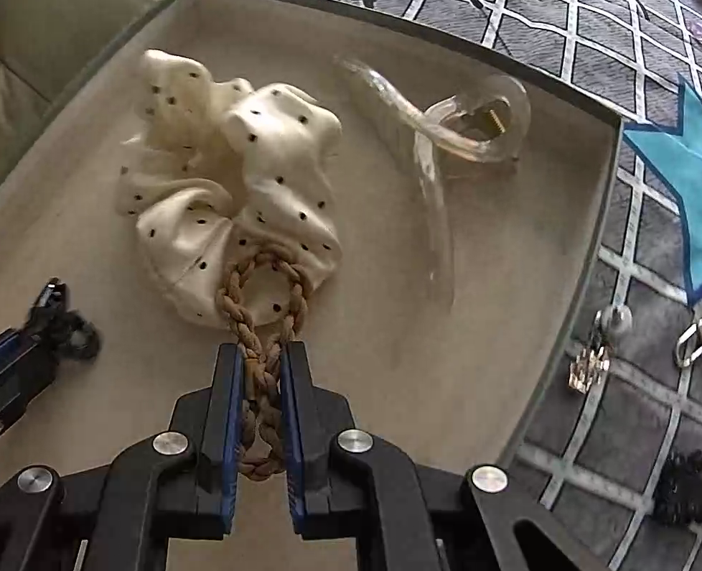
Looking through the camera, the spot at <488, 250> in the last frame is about one hundred fifty-one millimetres away.
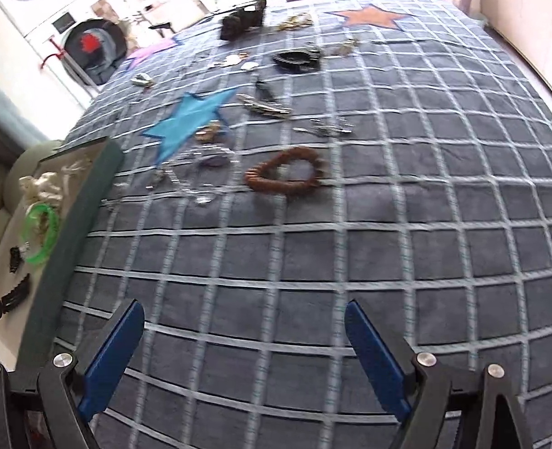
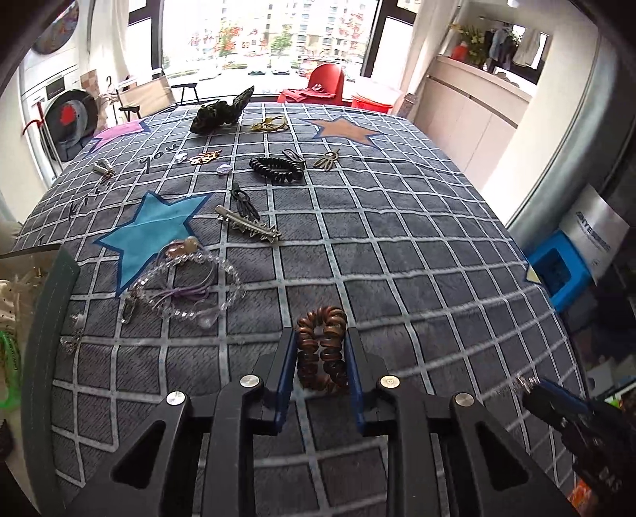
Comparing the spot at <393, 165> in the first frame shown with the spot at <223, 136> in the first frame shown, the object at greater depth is the spot at <393, 165> in the first frame shown.
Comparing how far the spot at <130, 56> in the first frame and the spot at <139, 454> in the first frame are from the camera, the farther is the spot at <130, 56> in the first frame.
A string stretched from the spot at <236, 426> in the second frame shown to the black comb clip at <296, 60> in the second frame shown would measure three hundred sixty-one millimetres.
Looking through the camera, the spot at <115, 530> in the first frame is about fifty-one millimetres away.
